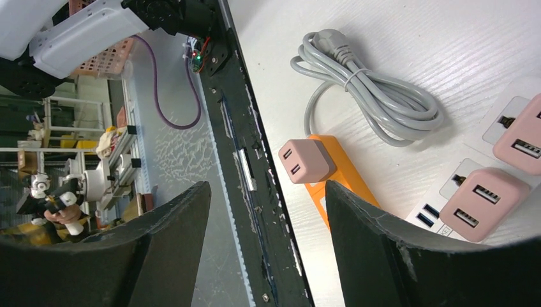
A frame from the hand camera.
For a person standing where the camera is and facing the same way, which hand, right or left, is farther from the socket strip seen at (x=474, y=157)?
Left
Suppose the plug seen at (x=490, y=193) moved straight down the image without any sideways drift. Would it end up in the right half of the frame?
Yes
If this photo were printed as a transparency, would the plug seen at (x=490, y=193) appear on the right or left when viewed face-down?
Left
